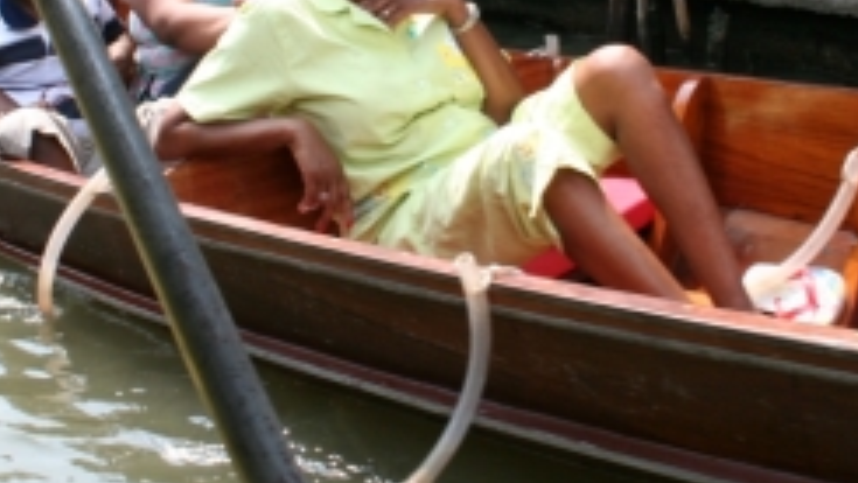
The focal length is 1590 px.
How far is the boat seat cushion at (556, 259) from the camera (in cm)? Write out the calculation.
Opposite edges: (634, 178), (544, 277)
Actual size ≈ 29.9 cm
Size in pixels = √((634 - 544)² + (277 - 178)²) = 134 px
Depth = focal length × actual size / size in pixels = 1590 × 29.9 / 134 = 354.8 cm
